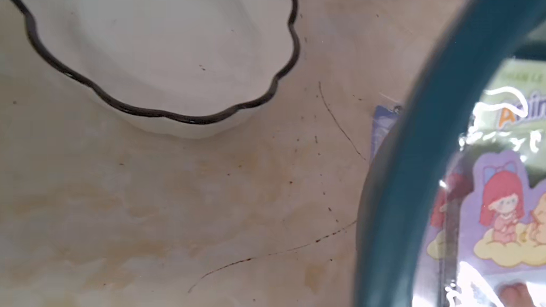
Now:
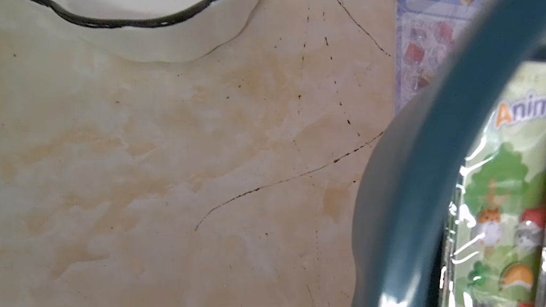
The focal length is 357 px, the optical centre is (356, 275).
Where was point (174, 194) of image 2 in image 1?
[170, 257]
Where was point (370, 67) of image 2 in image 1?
[349, 166]
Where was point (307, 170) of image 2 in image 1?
[292, 247]
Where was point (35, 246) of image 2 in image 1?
[18, 297]
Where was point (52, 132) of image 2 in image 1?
[48, 184]
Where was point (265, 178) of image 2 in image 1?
[256, 250]
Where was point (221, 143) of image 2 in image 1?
[219, 214]
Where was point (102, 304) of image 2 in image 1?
out of view
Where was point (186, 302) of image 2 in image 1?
out of view
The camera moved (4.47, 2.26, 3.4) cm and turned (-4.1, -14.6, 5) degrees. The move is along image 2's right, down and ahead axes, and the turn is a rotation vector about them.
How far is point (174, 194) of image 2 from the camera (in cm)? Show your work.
Same point in image 1: (170, 257)
Lens distortion: small
Corrected for the turn = (170, 257) rotated by (4.1, 14.6, -5) degrees = (272, 245)
Shift in x = 272 - 174 = 98 px
Pixels from centre = 272 - 356 = -84 px
Depth = (focal length * move right - pixels from centre * move ahead) / shift = (357 * 4.47 - (-84) * 3.4) / 98 = (1595.79 - (-285.6)) / 98 = 1881.39 / 98 = 19.2 cm
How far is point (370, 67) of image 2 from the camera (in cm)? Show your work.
Same point in image 1: (349, 166)
Lens distortion: small, but non-square pixels can throw off triangulation
Depth: about 21.5 cm
